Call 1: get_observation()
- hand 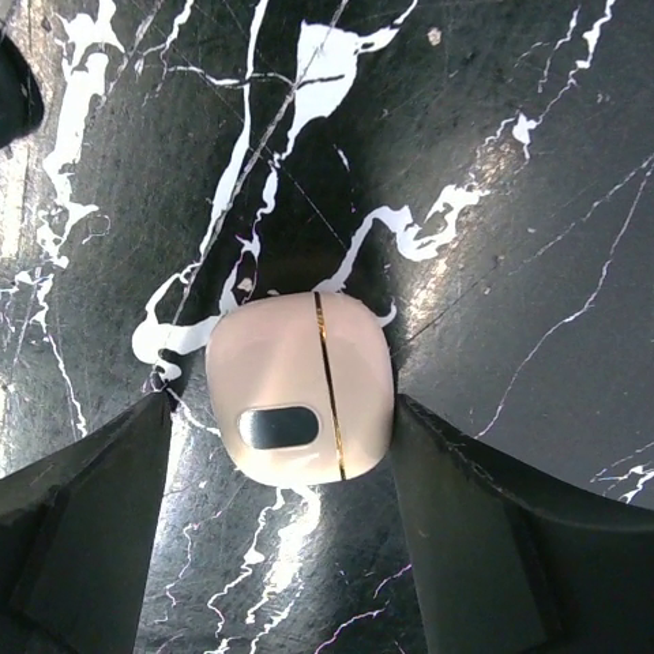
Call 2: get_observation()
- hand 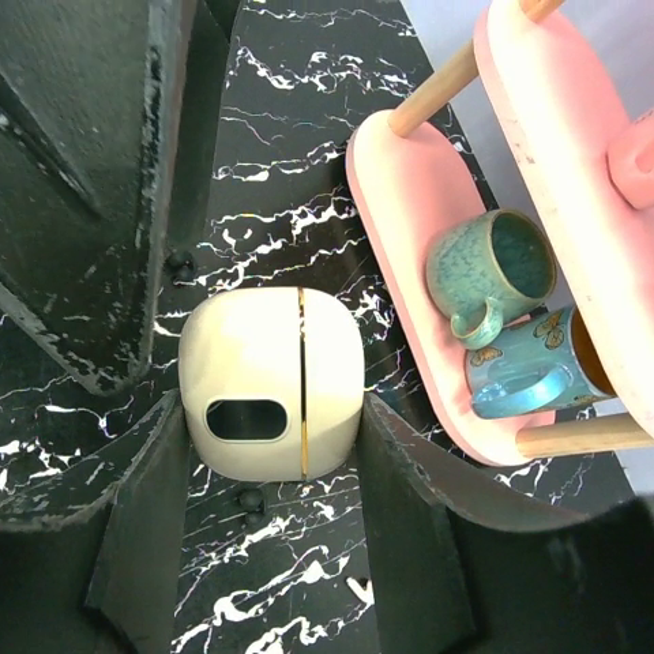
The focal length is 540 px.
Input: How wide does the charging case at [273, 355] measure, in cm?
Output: 4.3 cm
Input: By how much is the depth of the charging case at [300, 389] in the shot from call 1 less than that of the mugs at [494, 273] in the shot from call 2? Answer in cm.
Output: 33.3 cm
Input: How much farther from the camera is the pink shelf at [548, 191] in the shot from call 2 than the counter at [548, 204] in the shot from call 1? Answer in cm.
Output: 25.3 cm
